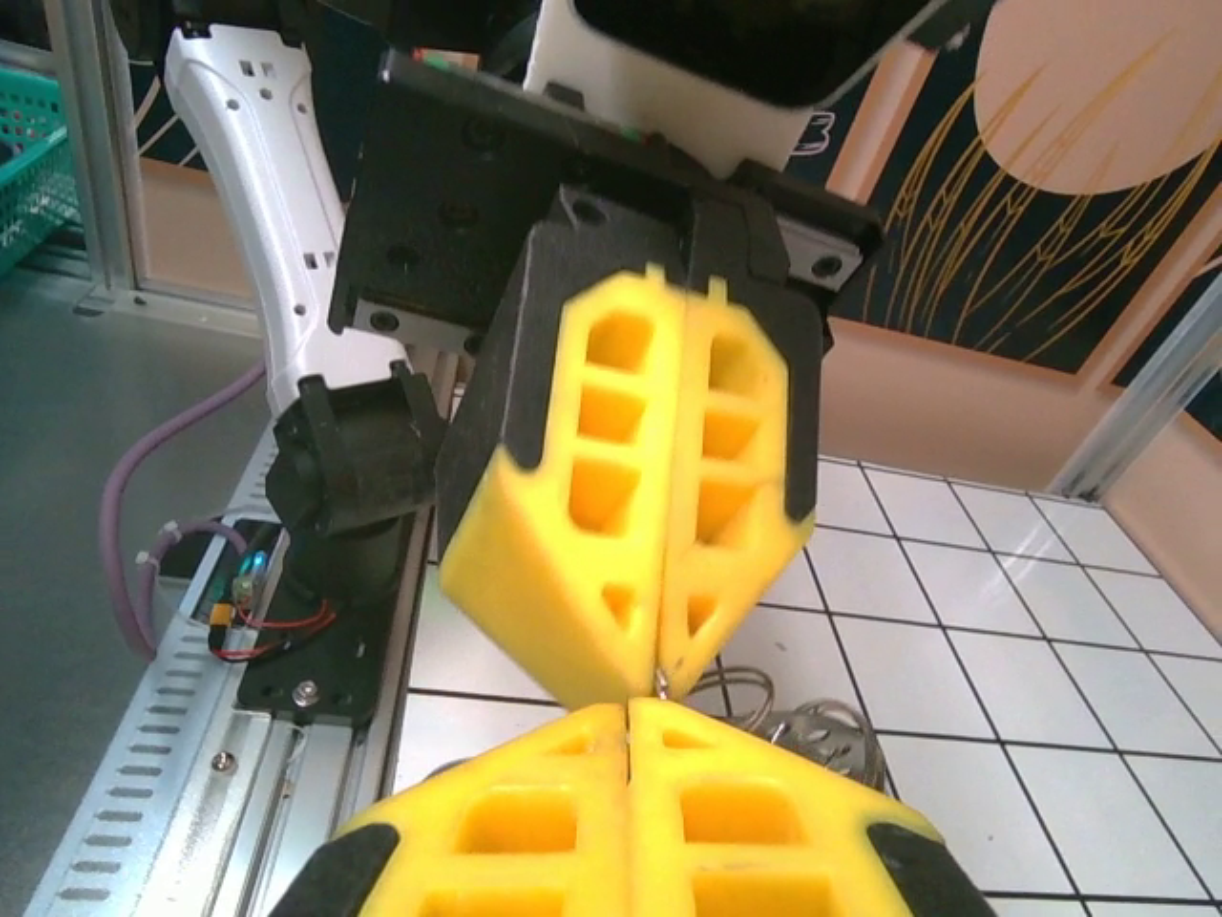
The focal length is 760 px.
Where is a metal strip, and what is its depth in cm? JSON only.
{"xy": [1186, 362], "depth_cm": 76.9}
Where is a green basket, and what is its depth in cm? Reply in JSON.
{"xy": [35, 180], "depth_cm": 59.5}
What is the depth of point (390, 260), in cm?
13.6
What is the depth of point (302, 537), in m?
0.411
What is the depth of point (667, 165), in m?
0.126
